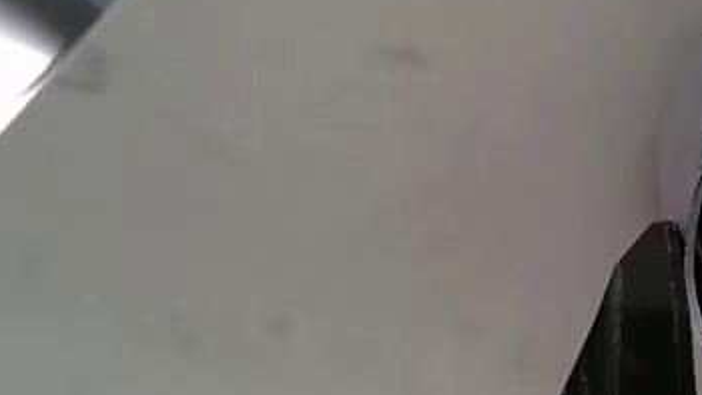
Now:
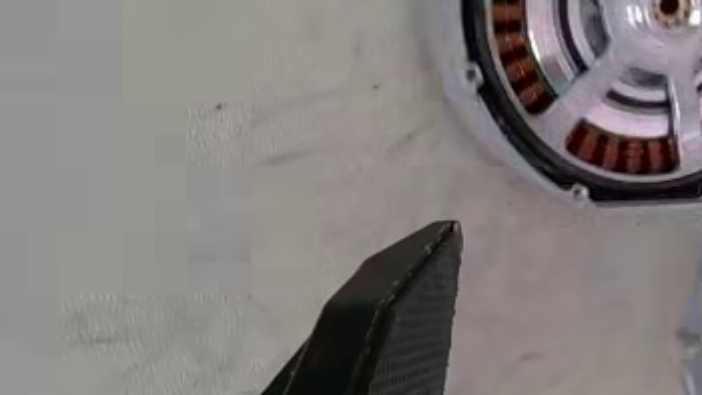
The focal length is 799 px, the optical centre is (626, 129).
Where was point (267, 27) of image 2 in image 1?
out of view
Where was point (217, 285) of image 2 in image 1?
out of view
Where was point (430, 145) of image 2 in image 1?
out of view
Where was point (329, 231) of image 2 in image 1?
out of view
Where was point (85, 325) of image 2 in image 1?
out of view
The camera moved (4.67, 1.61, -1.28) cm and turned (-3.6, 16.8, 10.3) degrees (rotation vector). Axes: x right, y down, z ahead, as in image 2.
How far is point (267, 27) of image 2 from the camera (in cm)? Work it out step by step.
Same point in image 1: out of view, so can't triangulate
Depth ≈ 16.2 cm
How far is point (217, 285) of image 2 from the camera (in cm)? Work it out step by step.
Same point in image 1: out of view, so can't triangulate
Depth ≈ 16.1 cm
